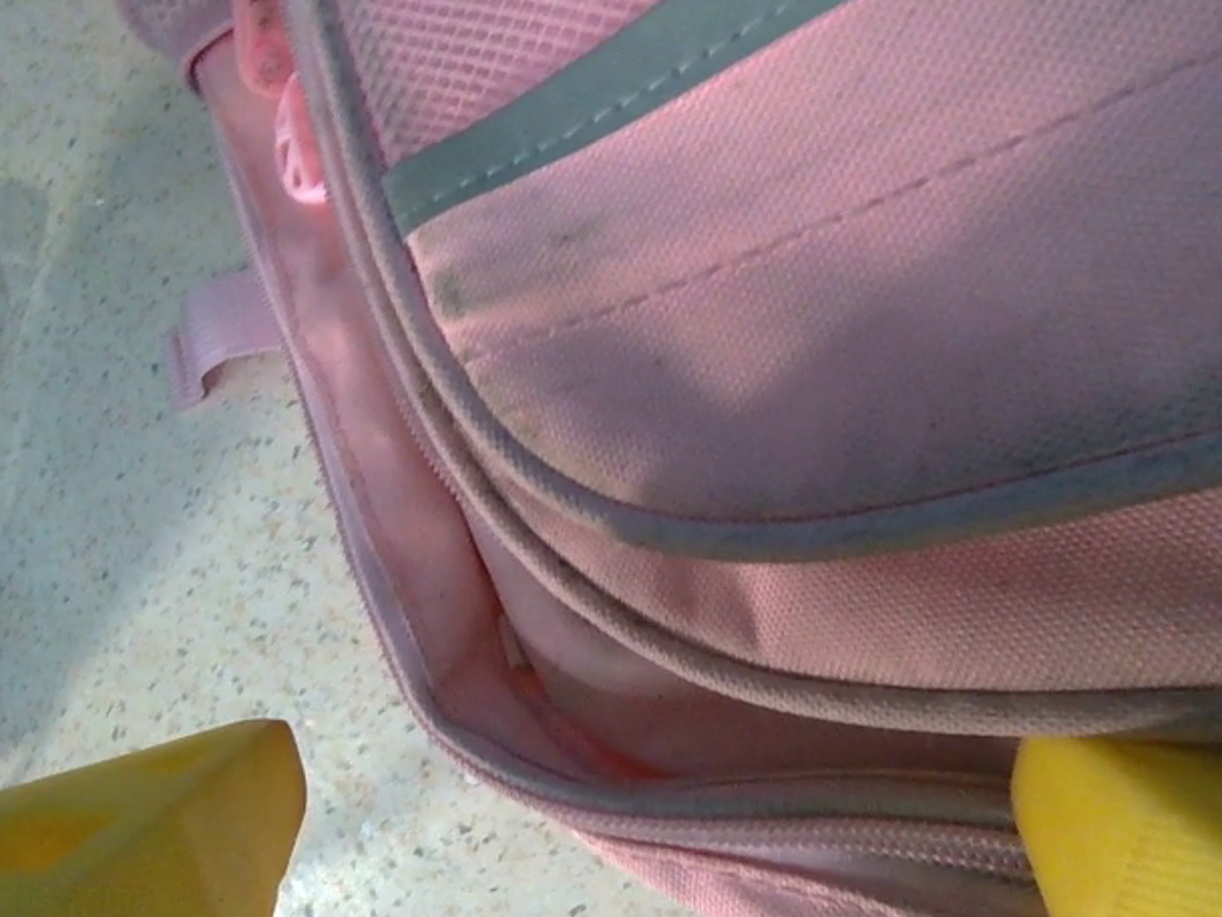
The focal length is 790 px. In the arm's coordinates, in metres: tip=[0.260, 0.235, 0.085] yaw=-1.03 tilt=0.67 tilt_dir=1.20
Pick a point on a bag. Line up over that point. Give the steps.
Bag: at (788, 354)
Going straight down, the gripper lands at: (742, 704)
Error right in the image ≈ 0.018 m
Error up in the image ≈ 0.047 m
Image right, in the arm's axes = (cos(yaw), sin(yaw)) = (cos(-1.03), sin(-1.03)) = (0.515, -0.857)
Image up, in the arm's axes = (-sin(yaw), cos(yaw)) = (0.857, 0.515)
Move = error right × image right + error up × image up = 0.018 × (0.515, -0.857) + 0.047 × (0.857, 0.515) = (0.050, 0.009) m
Target = tip + move = (0.260, 0.235) + (0.050, 0.009) = (0.310, 0.244) m
Distance to move = √(0.050² + 0.009²) = 0.051 m
Lined up before moving (within 0.02 m)? 0.051 ≥ 0.02, so no
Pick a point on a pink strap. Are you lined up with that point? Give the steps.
Pink strap: at (230, 324)
Going straight down, the gripper lands at: (742, 704)
Error right in the image ≈ -0.177 m
Error up in the image ≈ 0.088 m
Image right, in the arm's axes = (cos(yaw), sin(yaw)) = (cos(-1.03), sin(-1.03)) = (0.515, -0.857)
Image up, in the arm's axes = (-sin(yaw), cos(yaw)) = (0.857, 0.515)
Move = error right × image right + error up × image up = -0.177 × (0.515, -0.857) + 0.088 × (0.857, 0.515) = (-0.016, 0.197) m
Target = tip + move = (0.260, 0.235) + (-0.016, 0.197) = (0.244, 0.432) m
Distance to move = √((-0.016)² + 0.197²) = 0.198 m
Lined up (within 0.02 m)? 0.198 ≥ 0.02, so no
